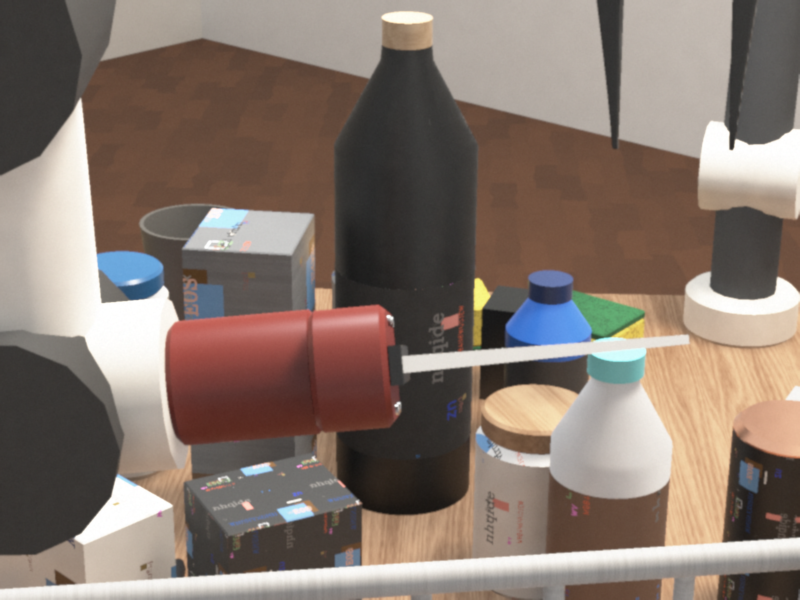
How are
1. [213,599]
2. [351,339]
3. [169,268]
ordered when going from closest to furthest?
[213,599] → [351,339] → [169,268]

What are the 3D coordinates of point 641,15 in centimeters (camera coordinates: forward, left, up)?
(401.2, -57.4, 67.6)

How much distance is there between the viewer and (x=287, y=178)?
3.847m

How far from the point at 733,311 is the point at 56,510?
0.717m

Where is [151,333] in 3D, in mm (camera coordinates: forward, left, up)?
(735, 108, -15)

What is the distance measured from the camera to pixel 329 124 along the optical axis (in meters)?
4.253

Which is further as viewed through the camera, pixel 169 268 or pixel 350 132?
pixel 169 268

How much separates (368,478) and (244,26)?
401.6cm

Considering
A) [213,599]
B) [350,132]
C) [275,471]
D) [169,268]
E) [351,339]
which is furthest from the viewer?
[169,268]

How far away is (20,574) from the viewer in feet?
3.141

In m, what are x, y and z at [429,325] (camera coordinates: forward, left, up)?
(1.029, -0.018, -0.016)

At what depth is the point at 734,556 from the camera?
62.6cm

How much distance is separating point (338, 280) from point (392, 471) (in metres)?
0.126

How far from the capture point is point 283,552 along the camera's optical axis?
0.886m

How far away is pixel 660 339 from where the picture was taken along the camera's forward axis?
0.727 meters

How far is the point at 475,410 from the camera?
1219mm

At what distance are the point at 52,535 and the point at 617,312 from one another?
65.5 cm

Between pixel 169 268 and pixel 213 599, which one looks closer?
pixel 213 599

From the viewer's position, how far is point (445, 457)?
1071 millimetres

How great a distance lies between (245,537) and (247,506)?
0.026m

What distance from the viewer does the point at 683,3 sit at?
392.4 cm

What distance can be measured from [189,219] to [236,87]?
3.326 metres

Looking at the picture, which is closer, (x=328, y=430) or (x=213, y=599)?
(x=213, y=599)
